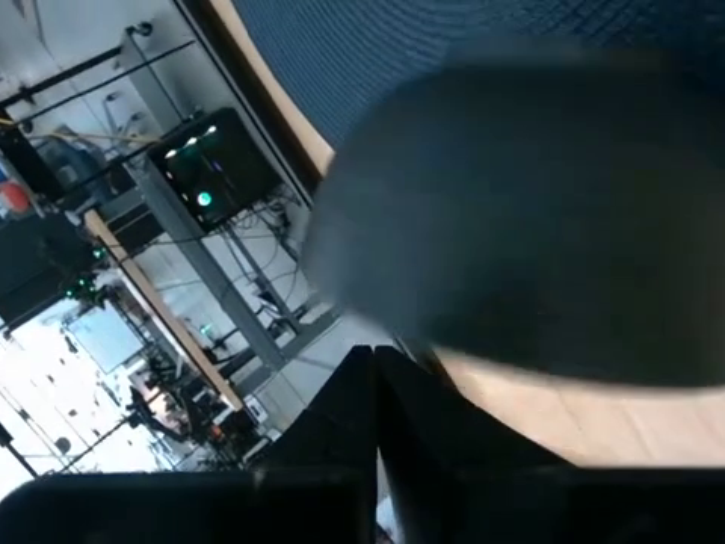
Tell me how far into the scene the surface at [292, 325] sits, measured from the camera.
10.4 feet.

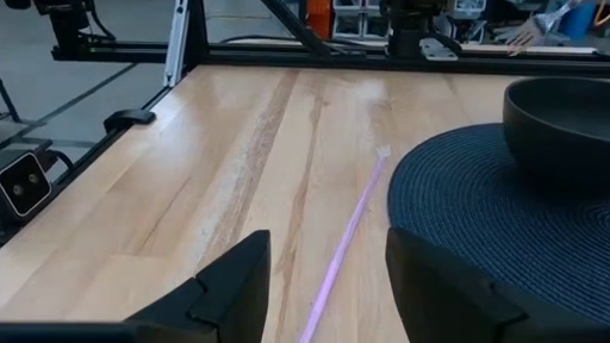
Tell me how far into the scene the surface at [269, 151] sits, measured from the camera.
1.4 feet.

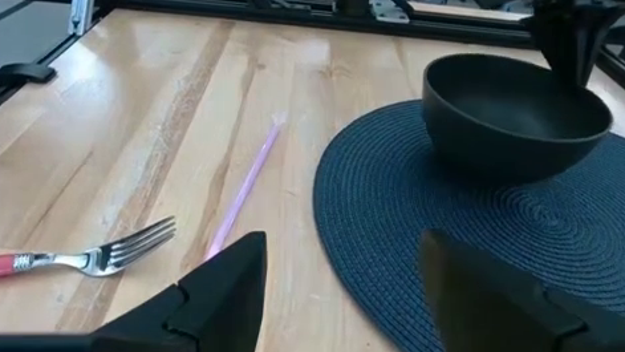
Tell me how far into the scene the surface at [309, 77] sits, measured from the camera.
1.7 feet.

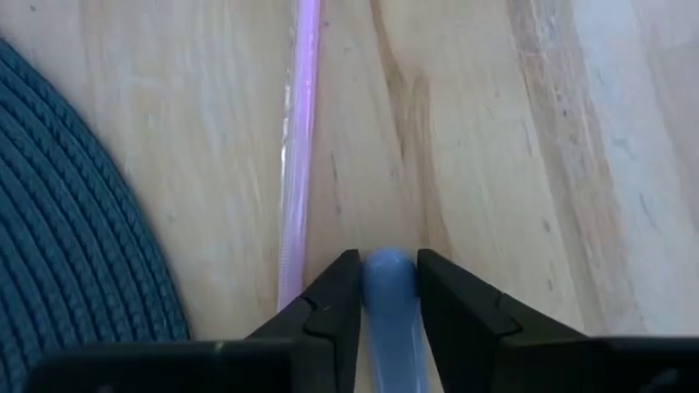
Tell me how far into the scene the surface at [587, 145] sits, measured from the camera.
0.3 feet.

